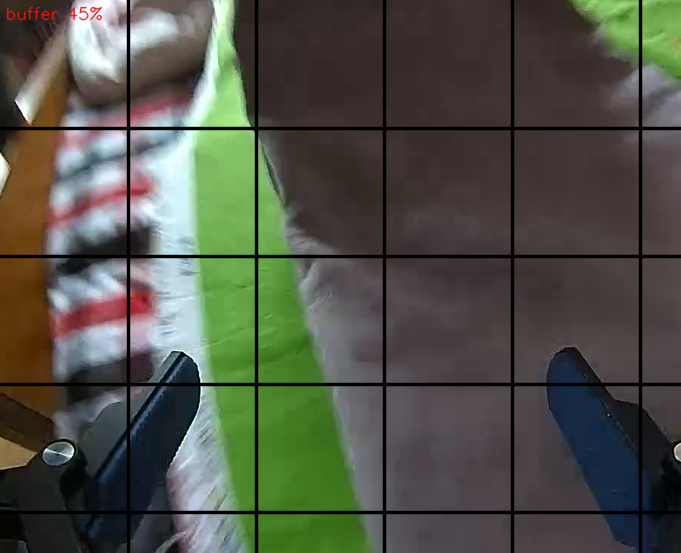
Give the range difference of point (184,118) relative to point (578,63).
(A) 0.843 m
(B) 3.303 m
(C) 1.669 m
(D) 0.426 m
D
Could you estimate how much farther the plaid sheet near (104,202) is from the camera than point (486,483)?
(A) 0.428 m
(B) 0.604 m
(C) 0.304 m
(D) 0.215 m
A
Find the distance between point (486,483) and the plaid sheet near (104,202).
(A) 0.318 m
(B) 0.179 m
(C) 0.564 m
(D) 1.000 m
C
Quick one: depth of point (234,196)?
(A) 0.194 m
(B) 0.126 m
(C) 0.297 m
A
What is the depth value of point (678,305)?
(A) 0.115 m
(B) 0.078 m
A
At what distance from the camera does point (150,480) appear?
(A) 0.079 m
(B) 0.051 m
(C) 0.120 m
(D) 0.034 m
A
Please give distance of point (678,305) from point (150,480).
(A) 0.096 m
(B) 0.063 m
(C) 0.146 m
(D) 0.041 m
C
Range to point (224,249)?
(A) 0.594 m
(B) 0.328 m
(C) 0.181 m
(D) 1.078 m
C
